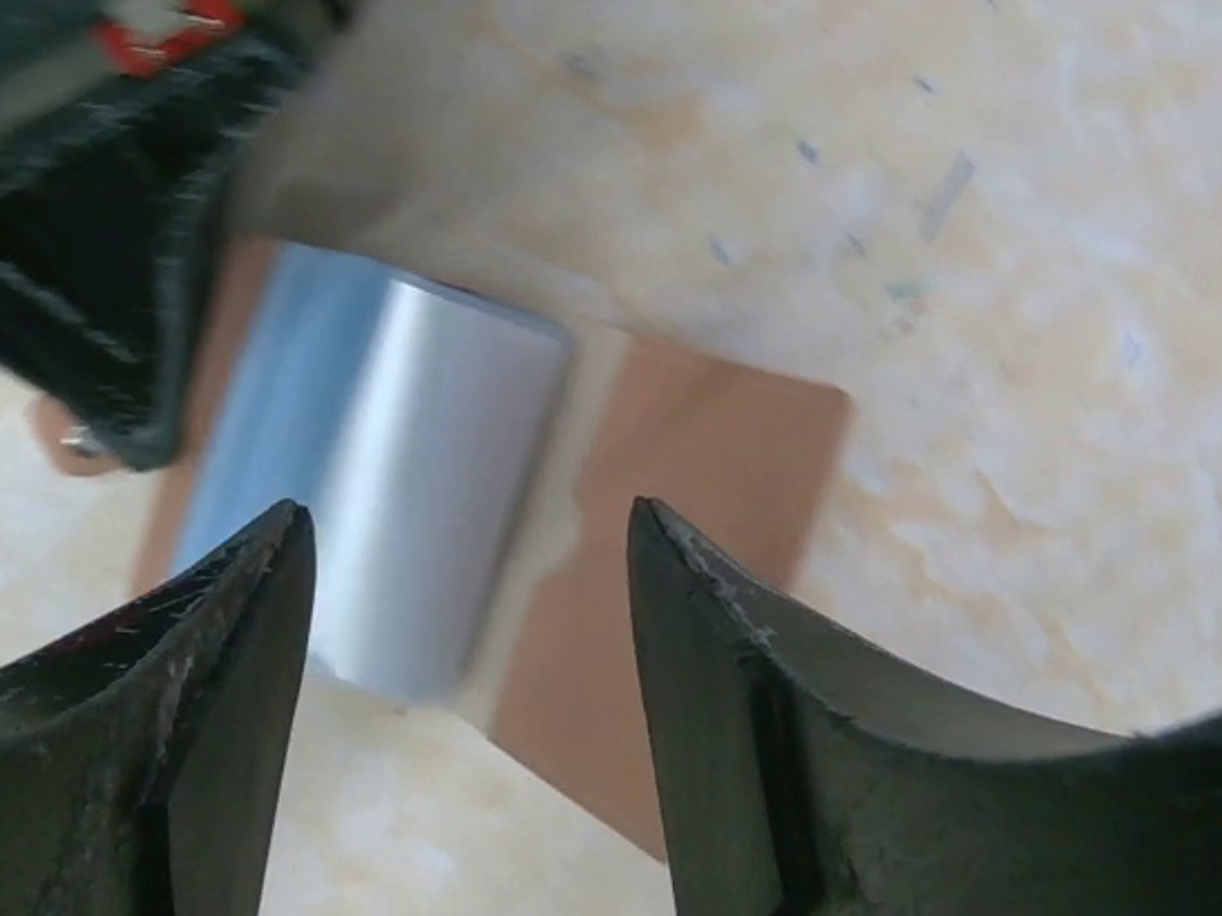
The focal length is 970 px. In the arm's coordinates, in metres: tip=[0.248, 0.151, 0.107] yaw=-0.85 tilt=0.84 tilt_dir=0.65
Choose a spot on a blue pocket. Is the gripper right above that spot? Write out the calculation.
Blue pocket: pixel (398, 472)
Spot straight below the gripper: (449, 465)
Error right in the image ≈ -0.012 m
Error up in the image ≈ -0.001 m
Image right, in the arm's axes = (cos(yaw), sin(yaw)) = (cos(-0.85), sin(-0.85)) = (0.660, -0.751)
Image up, in the arm's axes = (-sin(yaw), cos(yaw)) = (0.751, 0.660)
Move = error right · image right + error up · image up = -0.012 · (0.660, -0.751) + (-0.001) · (0.751, 0.660) = (-0.009, 0.008) m
Goal = tip + move = (0.248, 0.151) + (-0.009, 0.008) = (0.239, 0.159) m
Length of the move = √((-0.009)² + 0.008²) = 0.012 m
Lined up (within 0.02 m)? 0.012 < 0.02, so yes
